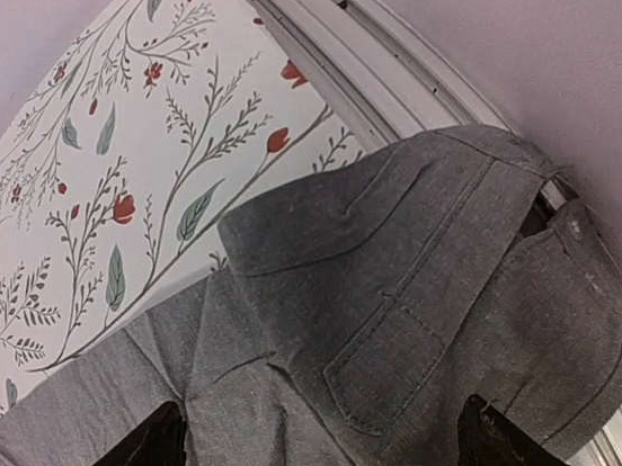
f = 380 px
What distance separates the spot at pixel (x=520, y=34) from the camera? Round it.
approximately 9 centimeters

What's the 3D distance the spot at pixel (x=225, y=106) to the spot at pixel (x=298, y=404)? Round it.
approximately 13 centimeters

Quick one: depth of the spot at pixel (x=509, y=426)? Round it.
approximately 7 centimeters

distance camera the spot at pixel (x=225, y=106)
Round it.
approximately 16 centimeters

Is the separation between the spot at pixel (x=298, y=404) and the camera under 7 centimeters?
no

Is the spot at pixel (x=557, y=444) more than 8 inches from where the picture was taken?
no

